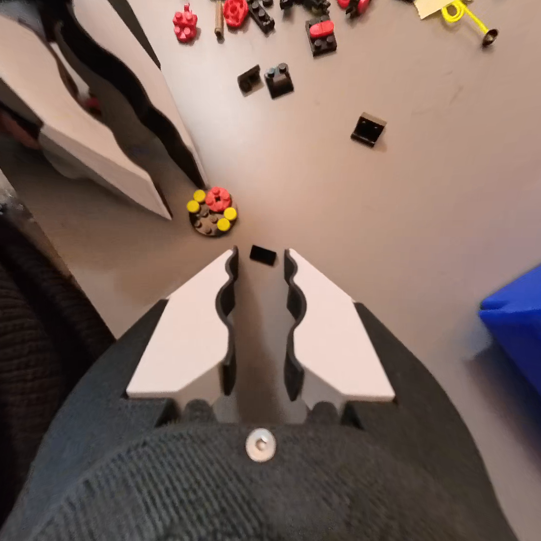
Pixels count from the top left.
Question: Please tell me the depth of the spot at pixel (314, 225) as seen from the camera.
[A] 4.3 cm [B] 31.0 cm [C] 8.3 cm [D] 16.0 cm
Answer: D

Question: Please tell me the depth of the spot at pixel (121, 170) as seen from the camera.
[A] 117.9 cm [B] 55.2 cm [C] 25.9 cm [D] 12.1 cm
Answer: D

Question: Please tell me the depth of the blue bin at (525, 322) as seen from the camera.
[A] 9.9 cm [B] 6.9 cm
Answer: A

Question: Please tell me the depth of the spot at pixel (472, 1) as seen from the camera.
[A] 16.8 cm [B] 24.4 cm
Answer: A

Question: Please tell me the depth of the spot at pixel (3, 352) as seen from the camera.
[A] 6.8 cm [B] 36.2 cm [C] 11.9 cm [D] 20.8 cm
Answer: C

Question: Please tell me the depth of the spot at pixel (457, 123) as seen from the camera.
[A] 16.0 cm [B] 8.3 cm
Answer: A

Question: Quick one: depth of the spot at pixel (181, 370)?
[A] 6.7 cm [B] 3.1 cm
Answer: A

